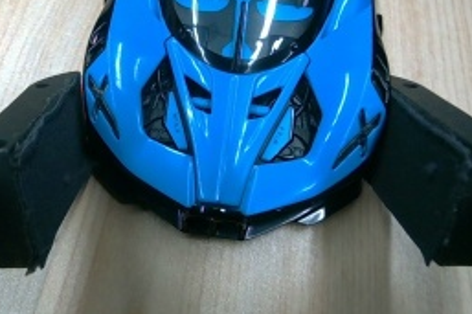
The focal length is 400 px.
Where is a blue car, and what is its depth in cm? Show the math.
Location: (236, 70)
Opposite edges: (85, 64), (386, 64)
Span in the image = 386 − 85 = 301 px
Real span ≈ 6.3 cm
Depth = focal length × real span / span in the image = 400 × 6.3 / 301 = 8.4 cm
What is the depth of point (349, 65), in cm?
8.2
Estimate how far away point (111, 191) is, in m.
0.097
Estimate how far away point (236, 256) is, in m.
0.094
